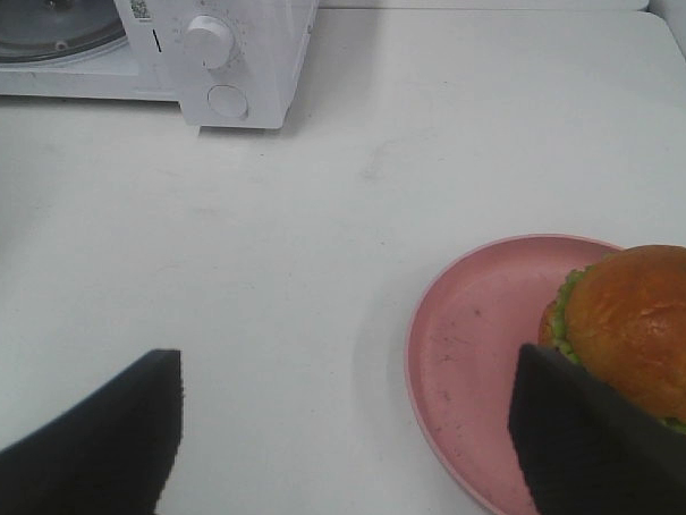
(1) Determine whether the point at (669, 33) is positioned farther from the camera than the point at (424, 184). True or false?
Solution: true
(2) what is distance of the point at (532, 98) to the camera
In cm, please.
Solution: 56.1
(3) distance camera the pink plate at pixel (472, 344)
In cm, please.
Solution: 38.7
